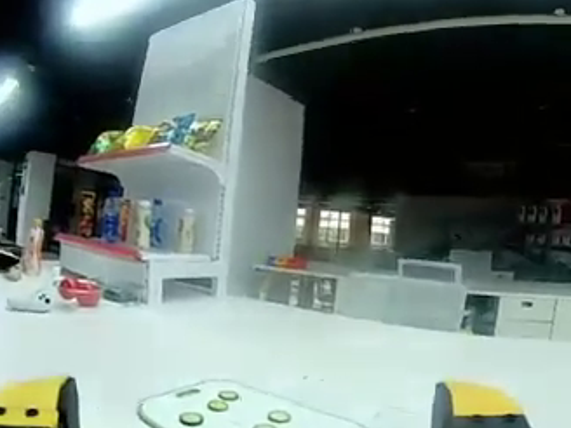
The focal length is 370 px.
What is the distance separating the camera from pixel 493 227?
3.689 m

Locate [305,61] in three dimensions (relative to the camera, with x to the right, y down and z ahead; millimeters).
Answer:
(230, -1615, 3671)

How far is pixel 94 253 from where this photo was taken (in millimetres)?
1273

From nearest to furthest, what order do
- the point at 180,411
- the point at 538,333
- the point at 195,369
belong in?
the point at 180,411 < the point at 195,369 < the point at 538,333

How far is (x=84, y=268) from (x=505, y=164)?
4.198 m

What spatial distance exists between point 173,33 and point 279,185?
2.203 m

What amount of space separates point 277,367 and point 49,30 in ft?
12.153

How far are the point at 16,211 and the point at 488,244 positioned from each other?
803.0 cm

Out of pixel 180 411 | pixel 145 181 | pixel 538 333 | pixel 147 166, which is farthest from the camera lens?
pixel 538 333

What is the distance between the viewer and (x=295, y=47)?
3.204m

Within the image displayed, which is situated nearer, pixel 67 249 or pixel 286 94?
pixel 67 249

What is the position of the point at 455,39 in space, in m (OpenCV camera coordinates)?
(1.550, -1.555, 2.785)

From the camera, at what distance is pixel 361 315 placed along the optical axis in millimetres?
1259

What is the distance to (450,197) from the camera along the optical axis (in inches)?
157.30

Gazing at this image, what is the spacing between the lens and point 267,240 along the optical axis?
3542 mm

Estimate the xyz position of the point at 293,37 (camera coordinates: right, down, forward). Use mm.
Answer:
(92, -1619, 3101)

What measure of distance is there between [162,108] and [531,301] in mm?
2421

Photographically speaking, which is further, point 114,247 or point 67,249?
point 67,249

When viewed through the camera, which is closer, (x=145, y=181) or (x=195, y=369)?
(x=195, y=369)

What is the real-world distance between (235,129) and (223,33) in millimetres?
491

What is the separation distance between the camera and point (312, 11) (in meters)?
2.709

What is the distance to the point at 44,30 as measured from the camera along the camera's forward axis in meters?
2.709

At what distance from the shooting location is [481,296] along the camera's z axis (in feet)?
7.099
